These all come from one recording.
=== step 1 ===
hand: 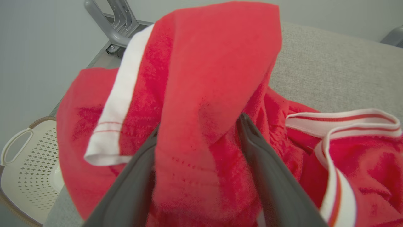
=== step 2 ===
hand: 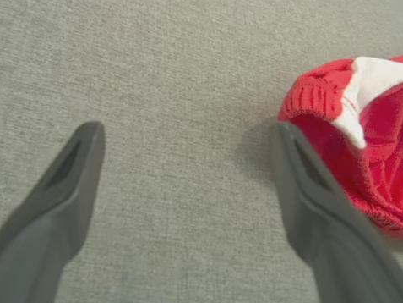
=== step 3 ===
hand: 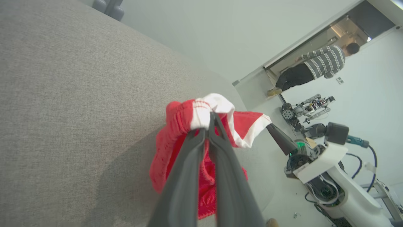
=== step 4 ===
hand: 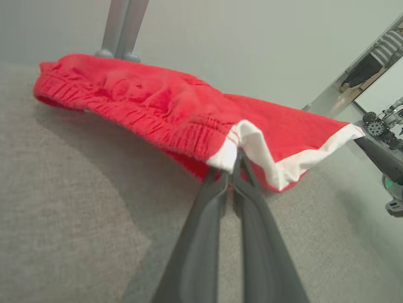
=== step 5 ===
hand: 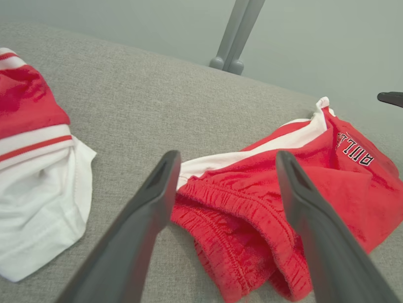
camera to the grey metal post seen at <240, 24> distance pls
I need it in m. 0.615m.
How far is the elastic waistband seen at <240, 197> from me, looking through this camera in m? 0.163m.
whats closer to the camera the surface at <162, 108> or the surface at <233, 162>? The surface at <233, 162>.
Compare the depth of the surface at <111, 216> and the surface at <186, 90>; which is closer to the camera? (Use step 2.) The surface at <111, 216>.
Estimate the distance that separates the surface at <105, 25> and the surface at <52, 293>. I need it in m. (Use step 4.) 0.487m.
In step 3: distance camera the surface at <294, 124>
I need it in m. 3.125m.
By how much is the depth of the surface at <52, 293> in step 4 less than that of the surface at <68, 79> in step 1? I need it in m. 0.433m.
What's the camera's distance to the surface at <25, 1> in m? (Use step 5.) 0.544m.
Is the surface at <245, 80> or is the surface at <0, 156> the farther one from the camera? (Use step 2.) The surface at <245, 80>.
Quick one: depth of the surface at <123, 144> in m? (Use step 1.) 0.087m.
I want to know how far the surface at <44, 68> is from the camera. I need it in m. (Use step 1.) 0.465m.
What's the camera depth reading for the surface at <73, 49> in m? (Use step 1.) 0.527m.
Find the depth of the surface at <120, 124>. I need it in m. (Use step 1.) 0.087m.
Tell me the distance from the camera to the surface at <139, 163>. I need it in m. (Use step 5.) 0.212m.
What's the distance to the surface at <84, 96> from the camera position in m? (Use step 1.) 0.104m.
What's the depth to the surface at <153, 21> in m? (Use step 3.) 0.677m.
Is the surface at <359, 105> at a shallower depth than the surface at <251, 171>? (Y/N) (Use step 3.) N.
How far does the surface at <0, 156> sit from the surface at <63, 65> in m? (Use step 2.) 0.052m.
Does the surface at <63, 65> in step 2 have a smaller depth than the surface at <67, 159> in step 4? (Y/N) N.
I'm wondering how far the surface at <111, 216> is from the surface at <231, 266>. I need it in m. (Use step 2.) 0.060m.
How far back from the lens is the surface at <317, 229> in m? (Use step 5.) 0.068m.
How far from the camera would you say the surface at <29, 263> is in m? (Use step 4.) 0.112m.
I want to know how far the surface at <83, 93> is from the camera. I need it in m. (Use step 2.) 0.183m.
